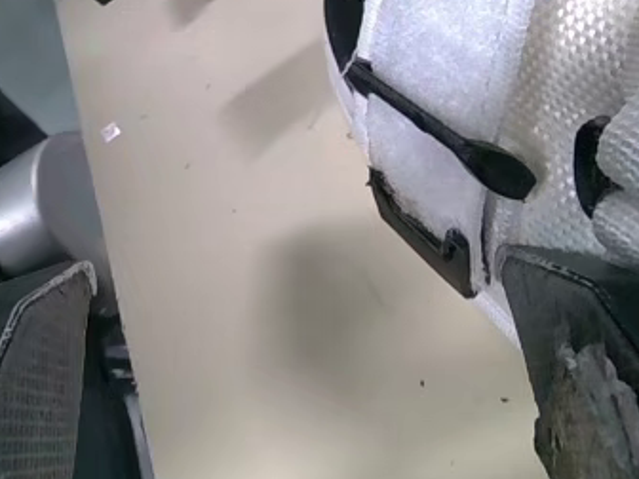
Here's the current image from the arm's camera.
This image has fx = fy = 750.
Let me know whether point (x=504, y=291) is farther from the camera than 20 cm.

no

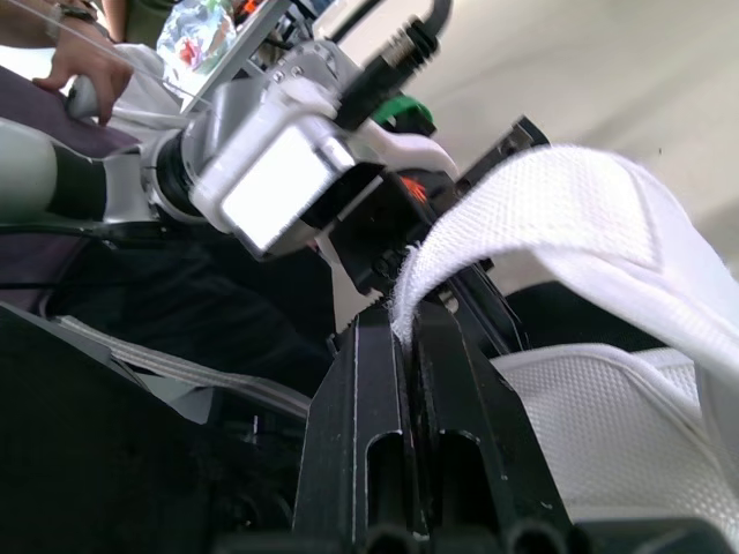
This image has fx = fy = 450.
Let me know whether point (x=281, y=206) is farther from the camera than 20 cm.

no

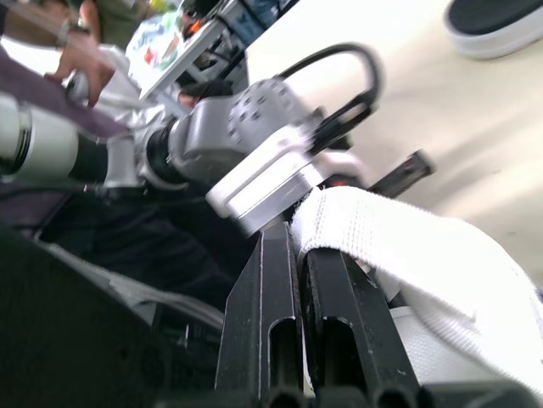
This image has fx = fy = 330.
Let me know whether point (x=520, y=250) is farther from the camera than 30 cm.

no

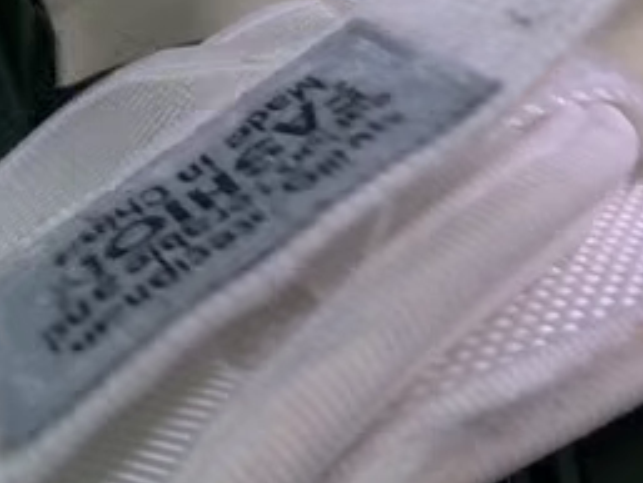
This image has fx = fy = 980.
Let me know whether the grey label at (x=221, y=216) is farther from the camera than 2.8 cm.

yes

